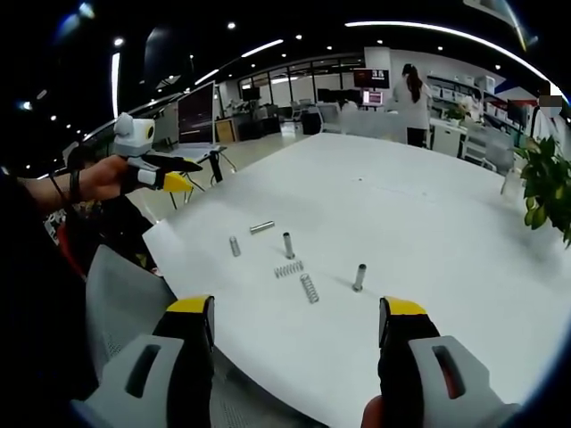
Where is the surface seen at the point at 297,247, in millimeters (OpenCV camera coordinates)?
(10, 60, 381)

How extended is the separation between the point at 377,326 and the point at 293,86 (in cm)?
650.6

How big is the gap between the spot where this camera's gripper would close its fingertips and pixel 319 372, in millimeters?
156

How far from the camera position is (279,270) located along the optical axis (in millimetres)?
336

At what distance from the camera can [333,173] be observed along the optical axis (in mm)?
643

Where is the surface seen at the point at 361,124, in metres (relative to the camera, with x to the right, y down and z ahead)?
(0.490, -0.667, 1.167)

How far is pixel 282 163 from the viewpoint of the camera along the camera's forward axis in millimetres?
780

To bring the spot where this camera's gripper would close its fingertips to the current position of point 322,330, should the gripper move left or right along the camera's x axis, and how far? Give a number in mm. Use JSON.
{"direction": "right", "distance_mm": 39}

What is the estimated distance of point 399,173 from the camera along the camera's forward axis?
598 millimetres

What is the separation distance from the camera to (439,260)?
28.8 centimetres

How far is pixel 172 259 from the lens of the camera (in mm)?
389

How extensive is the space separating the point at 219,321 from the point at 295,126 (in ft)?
17.967

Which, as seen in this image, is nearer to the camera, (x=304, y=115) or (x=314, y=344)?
(x=314, y=344)

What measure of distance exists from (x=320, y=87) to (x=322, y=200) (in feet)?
19.585

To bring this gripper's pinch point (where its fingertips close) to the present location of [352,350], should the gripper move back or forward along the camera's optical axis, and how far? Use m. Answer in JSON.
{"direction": "forward", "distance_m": 0.077}

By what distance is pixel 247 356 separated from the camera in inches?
8.32

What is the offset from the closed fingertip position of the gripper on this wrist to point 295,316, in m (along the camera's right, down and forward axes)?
(0.000, 0.088, 0.136)

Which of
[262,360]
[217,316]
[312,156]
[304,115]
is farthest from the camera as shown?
[304,115]

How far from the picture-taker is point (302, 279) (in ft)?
1.027

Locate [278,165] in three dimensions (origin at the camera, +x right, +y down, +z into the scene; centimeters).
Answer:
(-5.9, -22.0, 77.0)

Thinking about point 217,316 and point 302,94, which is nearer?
point 217,316

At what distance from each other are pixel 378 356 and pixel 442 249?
26.5 cm

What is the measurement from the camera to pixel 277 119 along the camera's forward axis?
491.6cm

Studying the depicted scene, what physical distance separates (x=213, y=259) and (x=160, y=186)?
0.660ft

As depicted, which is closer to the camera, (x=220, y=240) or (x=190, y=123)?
(x=220, y=240)

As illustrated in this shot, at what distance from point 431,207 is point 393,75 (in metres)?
5.191

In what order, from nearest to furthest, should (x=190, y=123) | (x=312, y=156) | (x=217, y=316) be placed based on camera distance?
(x=217, y=316) → (x=190, y=123) → (x=312, y=156)
